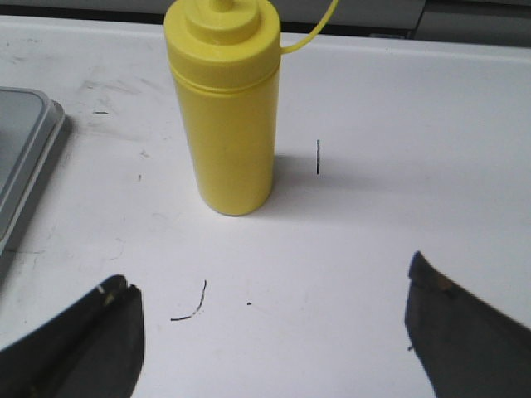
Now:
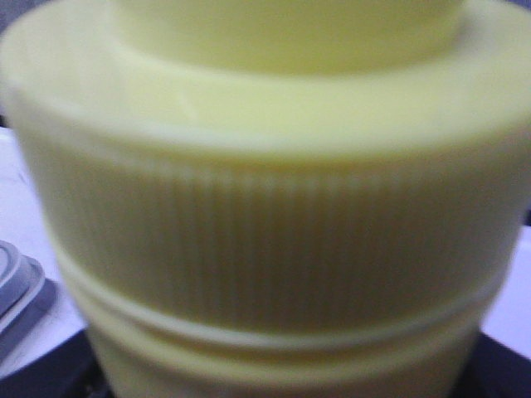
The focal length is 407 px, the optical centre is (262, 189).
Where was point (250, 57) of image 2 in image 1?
out of view
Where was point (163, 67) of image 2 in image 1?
out of view
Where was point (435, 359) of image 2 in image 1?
on the gripper
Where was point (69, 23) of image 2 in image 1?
out of view
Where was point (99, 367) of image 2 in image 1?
on the gripper
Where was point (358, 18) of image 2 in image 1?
out of view
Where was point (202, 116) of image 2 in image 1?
out of view
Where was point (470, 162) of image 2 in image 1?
out of view
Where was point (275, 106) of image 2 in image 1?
out of view
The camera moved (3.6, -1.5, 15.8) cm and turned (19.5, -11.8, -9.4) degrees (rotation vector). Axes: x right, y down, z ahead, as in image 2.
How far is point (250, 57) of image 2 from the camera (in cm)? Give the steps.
Same point in image 1: out of view, so can't triangulate
Estimated depth ≈ 17.3 cm
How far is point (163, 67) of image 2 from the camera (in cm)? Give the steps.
Same point in image 1: out of view, so can't triangulate
Estimated depth ≈ 18.1 cm
